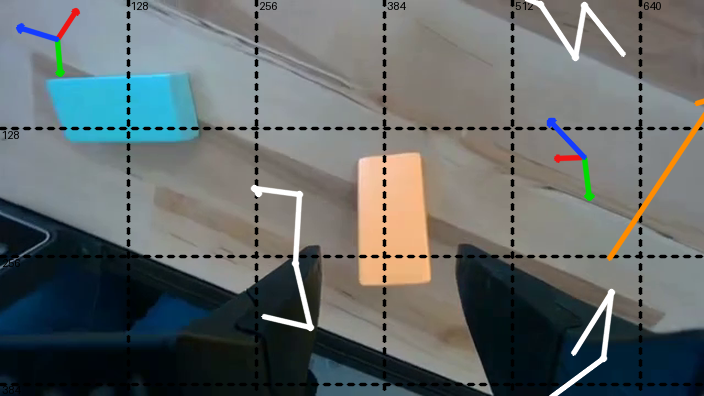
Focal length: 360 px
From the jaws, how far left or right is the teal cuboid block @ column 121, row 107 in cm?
left: 11.8
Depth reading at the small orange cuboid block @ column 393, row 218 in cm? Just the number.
14.7
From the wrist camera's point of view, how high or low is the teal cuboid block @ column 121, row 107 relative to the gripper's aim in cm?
up: 3.9
